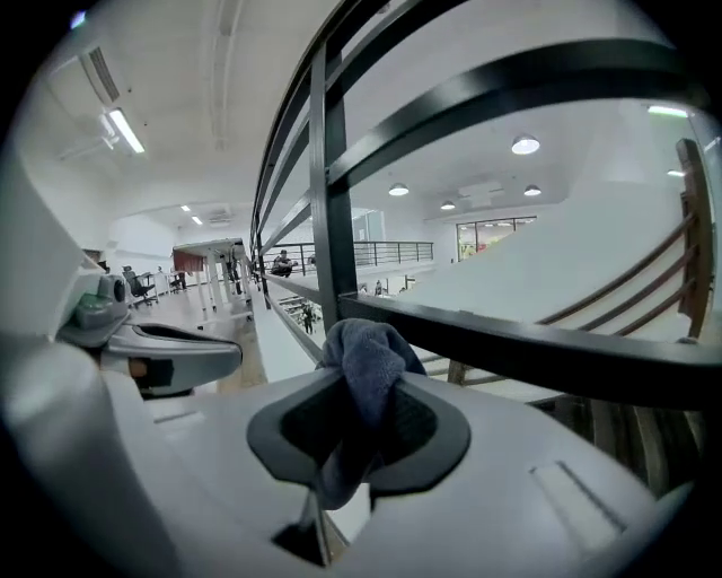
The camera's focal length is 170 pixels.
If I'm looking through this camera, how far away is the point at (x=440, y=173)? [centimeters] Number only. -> 454
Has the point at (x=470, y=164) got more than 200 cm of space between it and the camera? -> Yes.
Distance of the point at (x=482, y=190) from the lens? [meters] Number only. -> 4.33
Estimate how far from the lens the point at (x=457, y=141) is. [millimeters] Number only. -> 3142
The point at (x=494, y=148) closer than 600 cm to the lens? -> Yes.
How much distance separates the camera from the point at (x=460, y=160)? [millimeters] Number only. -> 3820
